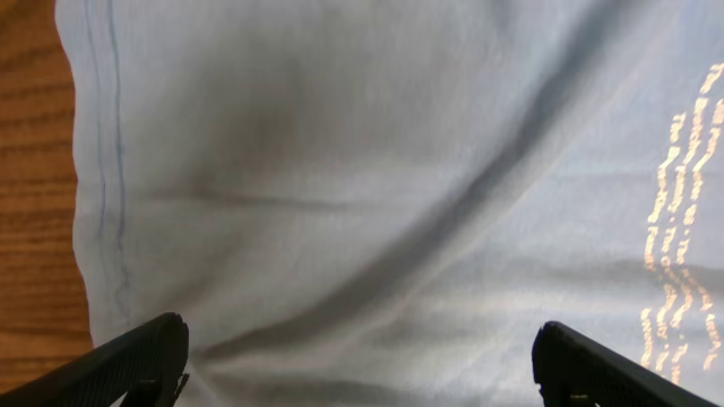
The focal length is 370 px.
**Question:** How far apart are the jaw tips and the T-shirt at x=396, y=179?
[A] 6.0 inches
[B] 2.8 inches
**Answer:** [B] 2.8 inches

